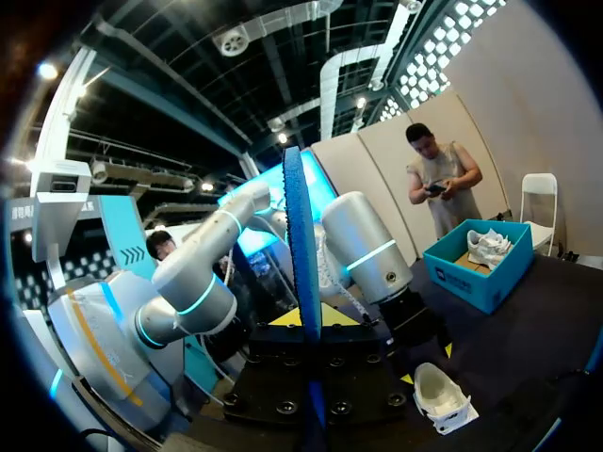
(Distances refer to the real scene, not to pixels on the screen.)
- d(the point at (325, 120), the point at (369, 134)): 3.61 metres
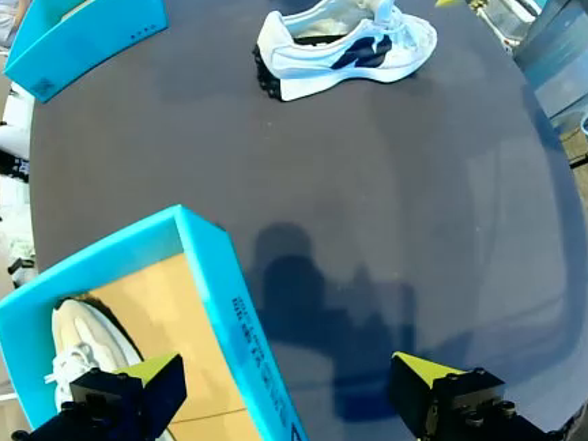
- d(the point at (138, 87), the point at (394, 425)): 0.63 metres
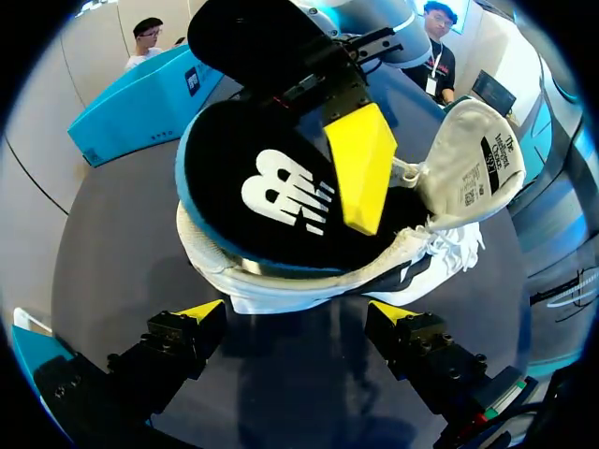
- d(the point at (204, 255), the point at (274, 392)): 0.15 metres
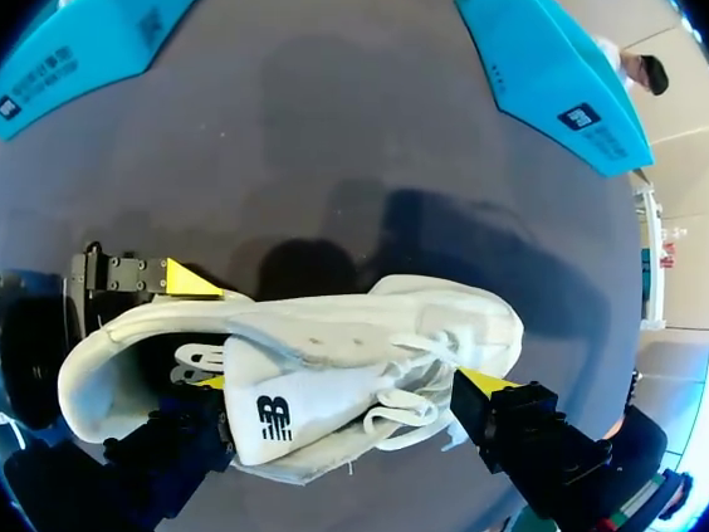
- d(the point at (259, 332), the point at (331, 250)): 0.11 metres
